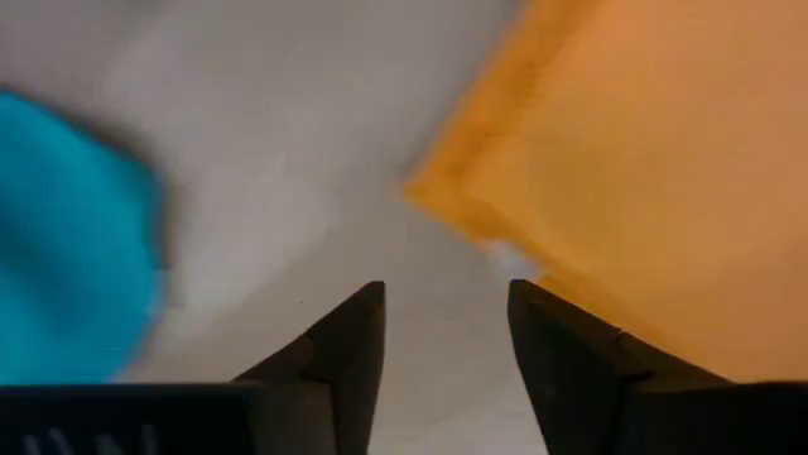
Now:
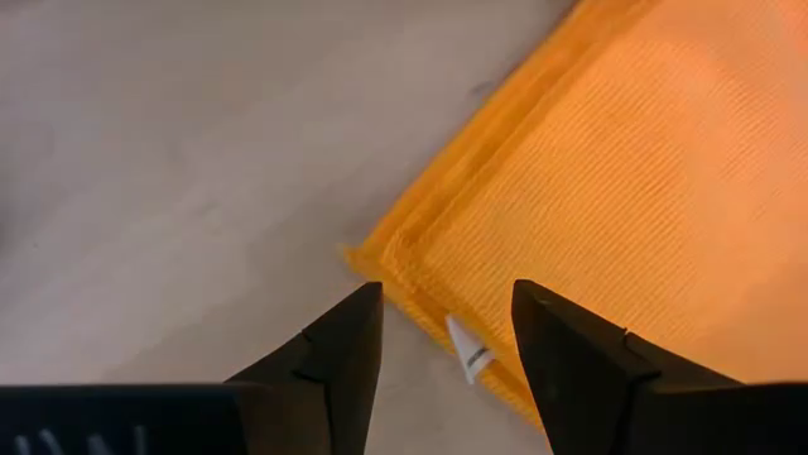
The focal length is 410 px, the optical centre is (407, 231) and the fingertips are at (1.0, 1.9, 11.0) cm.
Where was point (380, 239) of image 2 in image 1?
[430, 179]
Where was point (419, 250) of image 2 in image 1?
[465, 182]
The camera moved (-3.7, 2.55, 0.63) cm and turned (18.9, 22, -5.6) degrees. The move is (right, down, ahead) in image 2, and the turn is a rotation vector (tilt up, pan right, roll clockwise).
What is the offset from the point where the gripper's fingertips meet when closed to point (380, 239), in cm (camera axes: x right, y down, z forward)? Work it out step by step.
Same point in image 1: (430, 179)
Lens distortion: small
Without the rotation = (430, 179) rotated by (-18.9, -22, 5.6) degrees = (264, 313)
Shift in x = 264 - 380 = -116 px
Pixels from centre = 264 - 407 = -143 px
Depth = (focal length * move right - pixels from centre * move ahead) / shift = (410 * (-3.7) - (-143) * 0.63) / (-116) = (-1517 - (-90.09)) / (-116) = -1426.91 / (-116) = 12.3 cm
Right of the camera = (x - centre x) * depth / focal length = (380 - 407) * 12.3 / 410 = -0.8 cm
Down from the camera = (y - centre y) * depth / focal length = (239 - 231) * 12.3 / 410 = 0.2 cm
Offset = (right, down, depth) - fingertips = (-0.8, 0.2, 12.3) - (1.0, 1.9, 11.0) = (-1.8, -1.7, 1.3) cm
Between the fingers? no
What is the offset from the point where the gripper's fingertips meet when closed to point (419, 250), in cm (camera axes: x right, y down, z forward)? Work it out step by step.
Same point in image 1: (465, 182)
Lens distortion: small
Without the rotation = (465, 182) rotated by (-18.9, -22, 5.6) degrees = (301, 319)
Shift in x = 301 - 419 = -118 px
Pixels from centre = 301 - 407 = -106 px
Depth = (focal length * move right - pixels from centre * move ahead) / shift = (410 * (-3.7) - (-106) * 0.63) / (-118) = (-1517 - (-66.78)) / (-118) = -1450.22 / (-118) = 12.3 cm
Right of the camera = (x - centre x) * depth / focal length = (419 - 407) * 12.3 / 410 = 0.4 cm
Down from the camera = (y - centre y) * depth / focal length = (250 - 231) * 12.3 / 410 = 0.6 cm
Offset = (right, down, depth) - fingertips = (0.4, 0.6, 12.3) - (1.0, 1.9, 11.0) = (-0.6, -1.3, 1.3) cm
Between the fingers? no
